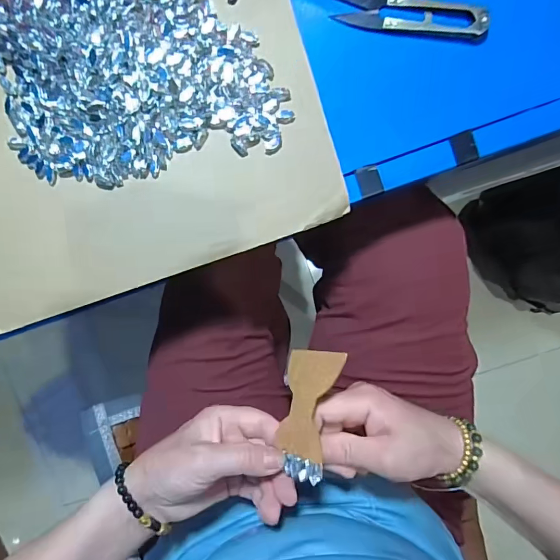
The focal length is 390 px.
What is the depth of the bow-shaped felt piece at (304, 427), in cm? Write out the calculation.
Edge pixels: (321, 351), (295, 482)
Actual size ≈ 8.8 cm
Size in pixels = √((321 - 295)² + (482 - 351)²) = 134 px
Depth = focal length × actual size / size in pixels = 390 × 8.8 / 134 = 25.6 cm
